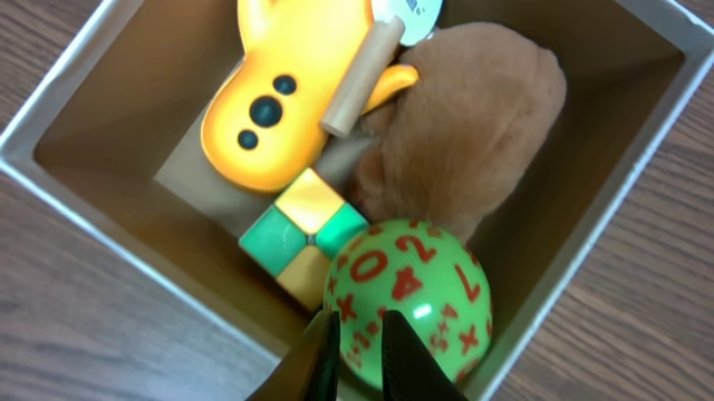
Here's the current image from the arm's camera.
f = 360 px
(1) what is distance of the spot at pixel (204, 159) to the camera
(A) 44.5 centimetres
(B) 22.1 centimetres
Solution: B
(2) Estimate the true distance between the spot at pixel (629, 319) and the spot at pixel (703, 142).
(A) 6.7 centimetres
(B) 12.6 centimetres
Solution: B
(3) distance from camera to the spot at pixel (703, 142)?
(A) 86.0 centimetres
(B) 45.0 centimetres
(C) 12.3 centimetres
(D) 23.5 centimetres
Solution: D
